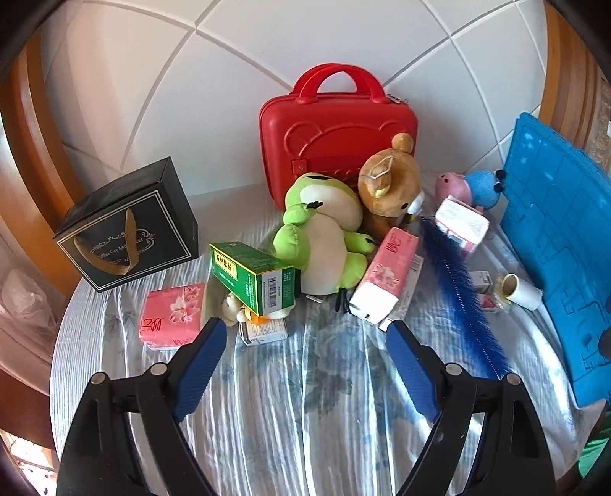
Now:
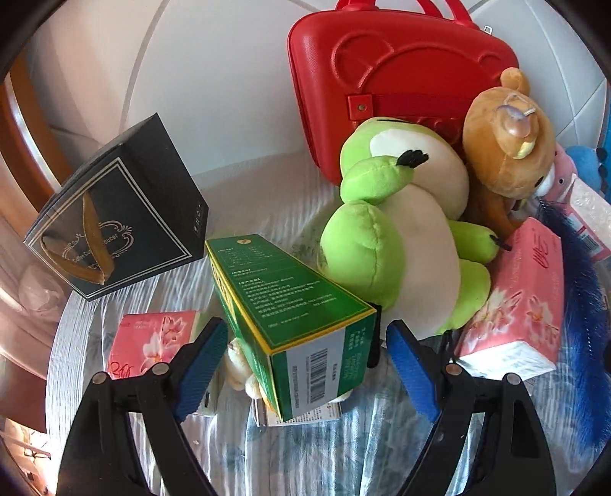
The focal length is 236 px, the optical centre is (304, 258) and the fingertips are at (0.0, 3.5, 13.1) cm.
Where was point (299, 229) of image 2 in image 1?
[261, 239]
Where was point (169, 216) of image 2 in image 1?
[180, 228]
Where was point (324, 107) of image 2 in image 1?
[278, 167]
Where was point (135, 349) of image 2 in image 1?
[164, 308]
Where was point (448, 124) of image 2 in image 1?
[356, 172]
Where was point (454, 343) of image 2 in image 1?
[350, 297]
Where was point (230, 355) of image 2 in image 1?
[227, 301]
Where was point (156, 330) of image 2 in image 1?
[179, 295]
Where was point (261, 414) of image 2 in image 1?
[244, 333]
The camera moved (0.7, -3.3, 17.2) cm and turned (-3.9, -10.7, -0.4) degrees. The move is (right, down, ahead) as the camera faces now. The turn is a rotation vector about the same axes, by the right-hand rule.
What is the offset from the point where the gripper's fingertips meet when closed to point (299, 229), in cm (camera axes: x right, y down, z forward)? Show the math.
Same point in image 1: (261, 239)
Lens distortion: small
With the camera's turn undone = (261, 239) rotated by (3.9, 10.7, 0.4) degrees = (306, 223)
Parallax in x = 306 − 299 = 7 px, too small to triangulate
Estimated depth ≈ 27.9 cm
Right of the camera = (x − centre x) × depth ÷ focal length = (299 − 304) × 27.9 ÷ 236 = -0.6 cm
Down from the camera = (y − centre y) × depth ÷ focal length = (229 − 258) × 27.9 ÷ 236 = -3.4 cm
Offset = (right, down, depth) − fingertips = (-0.6, -3.4, 27.9) − (0.0, 3.5, 13.1) = (-0.6, -6.9, 14.8) cm
Would closing now pinch that exact spot? no
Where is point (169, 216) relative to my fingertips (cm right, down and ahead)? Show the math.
Same point in image 1: (180, 228)
Lens distortion: large, but it has little effect on this depth
With the camera's turn undone = (180, 228) rotated by (3.9, 10.7, 0.4) degrees = (231, 214)
Parallax in x = 231 − 169 = 62 px
Pixels from centre = 231 − 304 = -73 px
Depth = (focal length × move right − pixels from centre × move ahead) ÷ parallax = (236 × 0.7 − (-73) × 17.2) ÷ 62 = (165.2 − (-1255.6)) ÷ 62 = 1420.8 ÷ 62 = 22.9 cm
Right of the camera ≈ -15.1 cm
Down from the camera ≈ -4.7 cm
Offset = (right, down, depth) − fingertips = (-15.1, -4.7, 22.9) − (0.0, 3.5, 13.1) = (-15.1, -8.2, 9.8) cm
Would closing now pinch that exact spot? no
